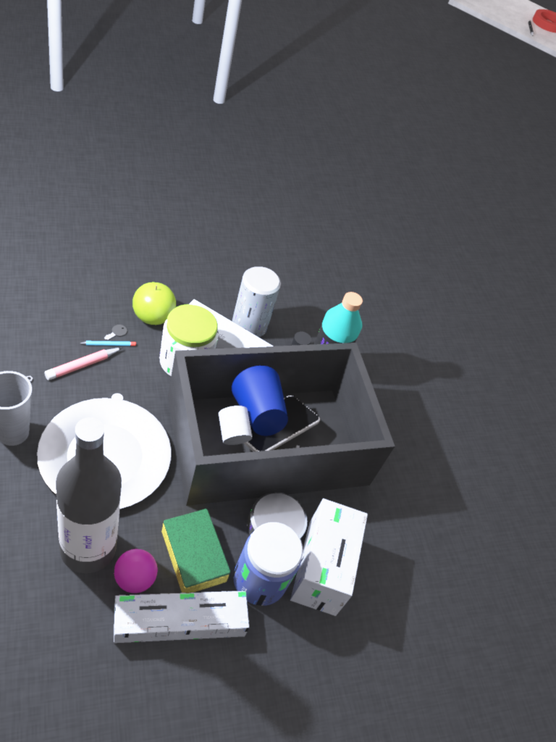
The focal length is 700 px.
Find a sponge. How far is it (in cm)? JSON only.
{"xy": [195, 551], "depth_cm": 97.2}
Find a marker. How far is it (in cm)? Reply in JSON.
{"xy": [79, 363], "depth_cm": 114.7}
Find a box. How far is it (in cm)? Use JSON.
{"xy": [180, 616], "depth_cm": 91.2}
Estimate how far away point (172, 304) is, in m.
1.219
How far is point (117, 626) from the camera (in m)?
0.887
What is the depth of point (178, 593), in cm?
92.9
